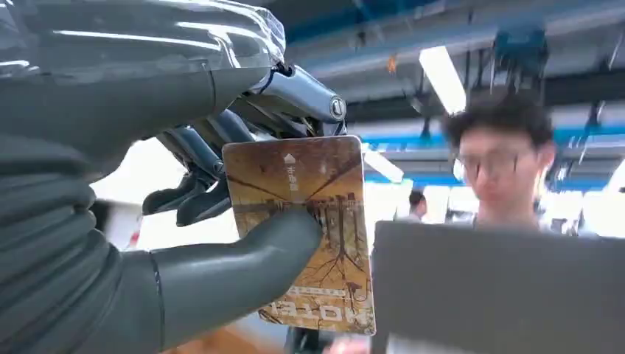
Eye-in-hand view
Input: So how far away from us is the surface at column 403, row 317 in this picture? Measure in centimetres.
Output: 21.3 cm
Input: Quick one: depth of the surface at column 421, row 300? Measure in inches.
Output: 8.3 in
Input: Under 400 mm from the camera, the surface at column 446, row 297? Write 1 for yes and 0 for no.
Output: 1
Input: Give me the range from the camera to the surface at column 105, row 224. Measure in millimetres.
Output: 1006 mm
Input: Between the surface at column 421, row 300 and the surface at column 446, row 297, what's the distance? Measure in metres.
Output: 0.016 m
